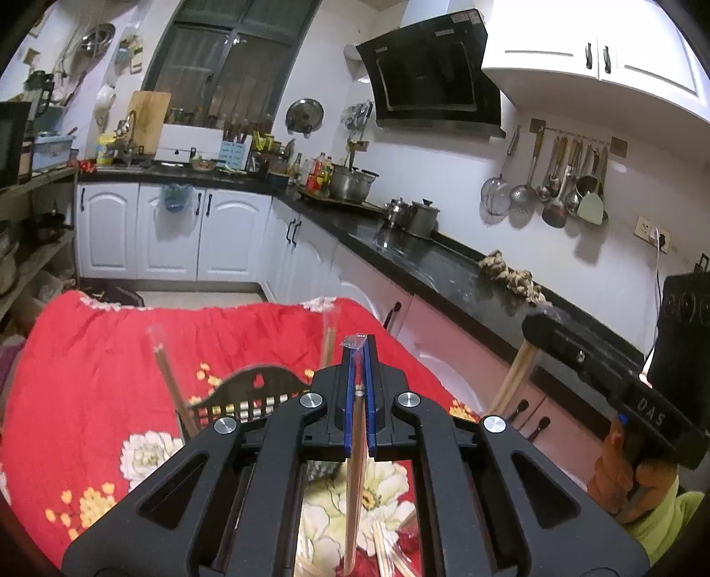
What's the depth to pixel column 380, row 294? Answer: Estimated at 29.7in.
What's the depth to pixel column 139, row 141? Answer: Estimated at 49.4in.
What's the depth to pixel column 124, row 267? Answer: Estimated at 47.6in.
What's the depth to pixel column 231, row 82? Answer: Estimated at 60.7in.
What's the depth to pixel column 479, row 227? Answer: Estimated at 42.6in.
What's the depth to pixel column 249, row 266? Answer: Estimated at 65.7in.
